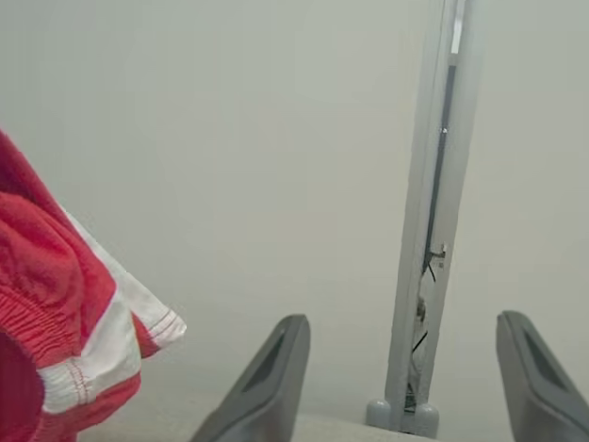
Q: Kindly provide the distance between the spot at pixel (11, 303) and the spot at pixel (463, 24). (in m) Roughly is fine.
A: 0.58 m
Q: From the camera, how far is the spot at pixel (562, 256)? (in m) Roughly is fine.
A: 0.58 m
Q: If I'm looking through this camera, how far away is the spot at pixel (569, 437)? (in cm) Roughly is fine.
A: 6 cm
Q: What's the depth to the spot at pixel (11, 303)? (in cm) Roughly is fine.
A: 21 cm
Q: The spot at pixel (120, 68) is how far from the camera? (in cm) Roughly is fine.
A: 75 cm
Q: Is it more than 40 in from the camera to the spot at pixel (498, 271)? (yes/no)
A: no
